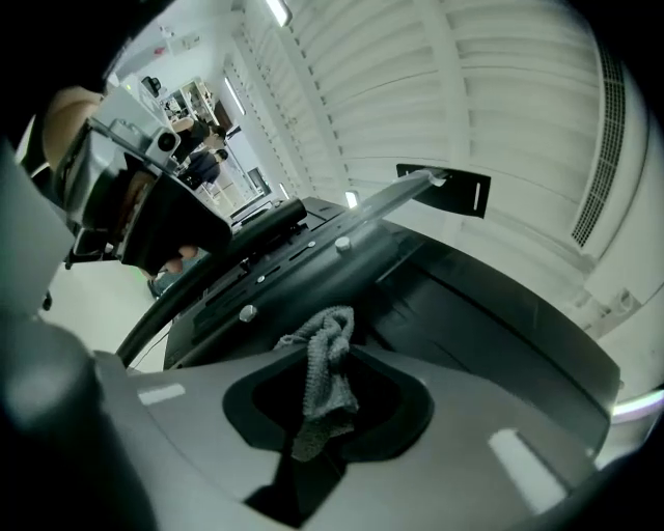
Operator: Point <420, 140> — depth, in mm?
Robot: The depth is 1082 millimeters.
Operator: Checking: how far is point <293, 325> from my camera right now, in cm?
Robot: Point <293, 325> sits about 10.6 centimeters away.
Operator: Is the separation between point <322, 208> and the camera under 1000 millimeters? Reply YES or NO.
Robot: YES
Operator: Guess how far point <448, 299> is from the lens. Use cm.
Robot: It's roughly 19.5 centimeters from the lens.
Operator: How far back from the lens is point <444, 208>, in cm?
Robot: Roughly 36.0 centimeters.
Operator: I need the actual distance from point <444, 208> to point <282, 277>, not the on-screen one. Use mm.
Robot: My estimate is 436 millimeters.
